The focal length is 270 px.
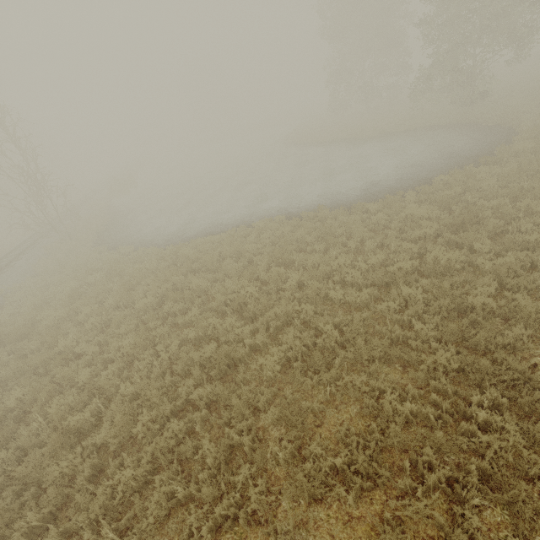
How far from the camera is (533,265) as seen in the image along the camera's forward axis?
672 cm

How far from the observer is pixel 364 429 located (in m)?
4.79

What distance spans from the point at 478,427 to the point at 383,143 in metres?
21.4

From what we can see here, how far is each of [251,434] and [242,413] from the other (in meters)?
0.54

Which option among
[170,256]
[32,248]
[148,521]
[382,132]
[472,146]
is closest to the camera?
[148,521]

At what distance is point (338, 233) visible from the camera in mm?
10141

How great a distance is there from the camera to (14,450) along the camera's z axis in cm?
619

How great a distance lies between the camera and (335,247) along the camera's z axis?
9.43m

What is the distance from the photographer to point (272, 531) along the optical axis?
12.7 ft

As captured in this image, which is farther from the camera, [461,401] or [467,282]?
[467,282]

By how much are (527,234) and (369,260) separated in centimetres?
417

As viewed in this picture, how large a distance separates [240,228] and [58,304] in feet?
28.8

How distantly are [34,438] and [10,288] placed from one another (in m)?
12.4

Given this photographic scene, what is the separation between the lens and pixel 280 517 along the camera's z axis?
4.09 m

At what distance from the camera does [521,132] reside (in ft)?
45.3

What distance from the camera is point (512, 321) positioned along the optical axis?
17.2 ft

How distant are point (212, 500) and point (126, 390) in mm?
3124

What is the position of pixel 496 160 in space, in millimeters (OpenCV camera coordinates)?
(10213, -4926, 12172)

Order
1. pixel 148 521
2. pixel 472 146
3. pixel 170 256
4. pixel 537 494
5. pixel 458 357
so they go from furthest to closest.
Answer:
1. pixel 472 146
2. pixel 170 256
3. pixel 458 357
4. pixel 148 521
5. pixel 537 494

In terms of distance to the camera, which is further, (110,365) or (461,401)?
(110,365)

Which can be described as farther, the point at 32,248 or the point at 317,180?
the point at 32,248
